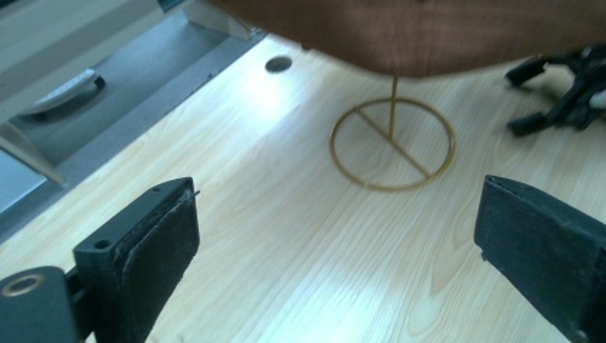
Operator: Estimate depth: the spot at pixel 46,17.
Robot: The depth is 1081 mm.
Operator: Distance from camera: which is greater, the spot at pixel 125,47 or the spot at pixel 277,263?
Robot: That would be the spot at pixel 125,47.
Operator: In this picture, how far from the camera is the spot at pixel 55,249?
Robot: The depth is 400 mm.
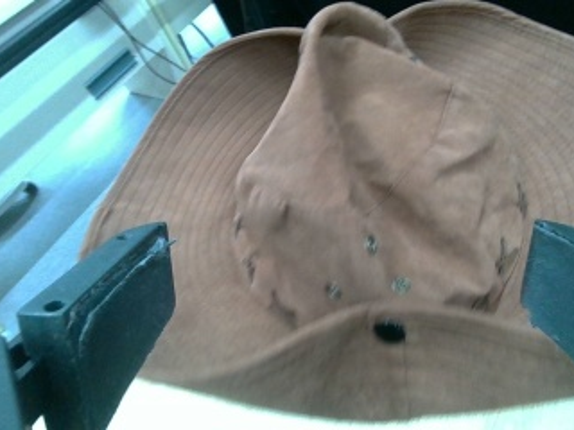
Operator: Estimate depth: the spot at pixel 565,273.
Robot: The depth is 78 mm.
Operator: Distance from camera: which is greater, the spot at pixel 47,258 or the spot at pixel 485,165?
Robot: That would be the spot at pixel 47,258.
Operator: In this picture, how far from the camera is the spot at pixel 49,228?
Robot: The depth is 1626 mm.
